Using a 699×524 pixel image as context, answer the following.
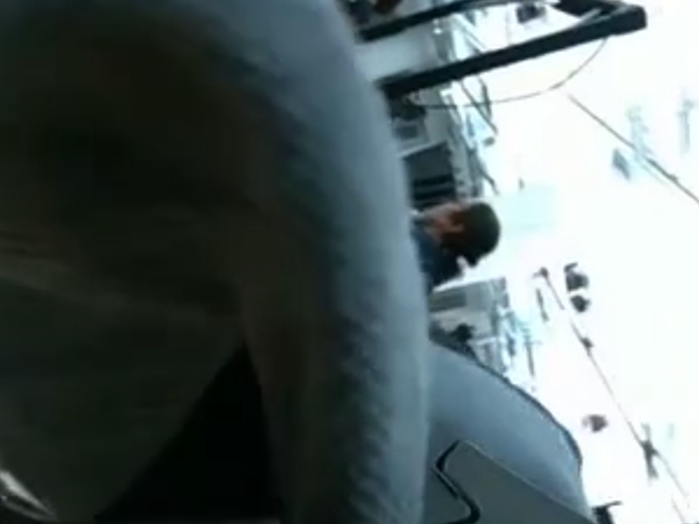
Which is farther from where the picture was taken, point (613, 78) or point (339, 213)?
point (613, 78)

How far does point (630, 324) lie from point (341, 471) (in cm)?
539.9

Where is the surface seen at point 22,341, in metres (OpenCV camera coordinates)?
(-0.046, 0.011, 0.101)

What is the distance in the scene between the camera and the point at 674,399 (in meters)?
4.919

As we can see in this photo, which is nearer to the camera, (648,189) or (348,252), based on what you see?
(348,252)

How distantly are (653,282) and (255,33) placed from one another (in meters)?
5.248

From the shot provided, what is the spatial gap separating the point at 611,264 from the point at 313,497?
17.876ft

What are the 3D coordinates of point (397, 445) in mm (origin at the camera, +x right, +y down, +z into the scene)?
(4, 17, 73)

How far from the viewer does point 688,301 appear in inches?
185.31

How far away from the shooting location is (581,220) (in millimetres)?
5428

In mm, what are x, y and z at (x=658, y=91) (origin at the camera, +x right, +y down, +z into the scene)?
(1832, -1027, 4795)

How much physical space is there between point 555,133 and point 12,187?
5297 millimetres

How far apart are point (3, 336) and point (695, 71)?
4.897m

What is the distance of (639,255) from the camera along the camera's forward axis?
16.555ft

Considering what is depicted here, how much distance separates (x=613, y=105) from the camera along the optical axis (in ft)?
17.488

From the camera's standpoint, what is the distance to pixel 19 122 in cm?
8.5

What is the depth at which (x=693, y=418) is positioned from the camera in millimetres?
4783

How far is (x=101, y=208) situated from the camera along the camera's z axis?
8.8 cm

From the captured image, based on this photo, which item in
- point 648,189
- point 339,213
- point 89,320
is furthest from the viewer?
point 648,189

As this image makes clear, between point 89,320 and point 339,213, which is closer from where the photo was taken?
point 339,213

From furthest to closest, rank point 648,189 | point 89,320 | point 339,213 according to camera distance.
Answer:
point 648,189
point 89,320
point 339,213

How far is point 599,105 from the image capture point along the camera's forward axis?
5.297m
